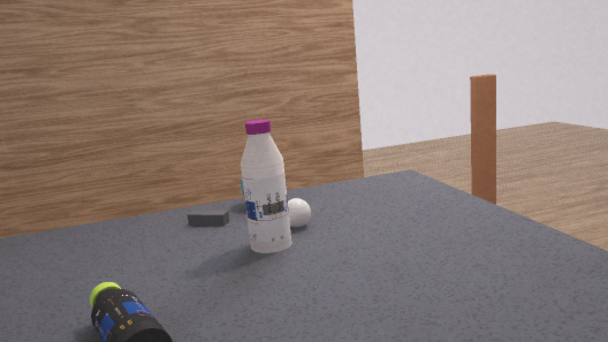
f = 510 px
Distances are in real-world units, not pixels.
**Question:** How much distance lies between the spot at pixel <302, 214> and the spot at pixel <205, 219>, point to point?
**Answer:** Approximately 153 mm

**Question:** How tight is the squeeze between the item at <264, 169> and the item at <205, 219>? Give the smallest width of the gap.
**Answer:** Approximately 90 mm

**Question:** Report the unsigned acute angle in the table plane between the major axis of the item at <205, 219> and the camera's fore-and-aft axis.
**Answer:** Approximately 73°

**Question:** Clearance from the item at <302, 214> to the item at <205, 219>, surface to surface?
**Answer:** Approximately 91 mm

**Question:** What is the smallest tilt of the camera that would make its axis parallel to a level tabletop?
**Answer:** Approximately 13°

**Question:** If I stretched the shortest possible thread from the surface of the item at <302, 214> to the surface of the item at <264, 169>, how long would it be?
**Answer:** Approximately 23 mm

